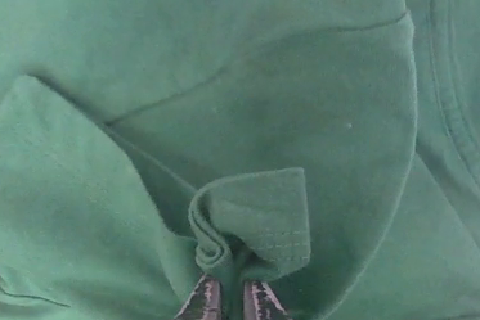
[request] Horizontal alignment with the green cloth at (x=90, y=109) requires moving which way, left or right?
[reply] Left
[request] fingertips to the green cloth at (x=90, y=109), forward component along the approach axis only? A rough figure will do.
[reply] 9 centimeters
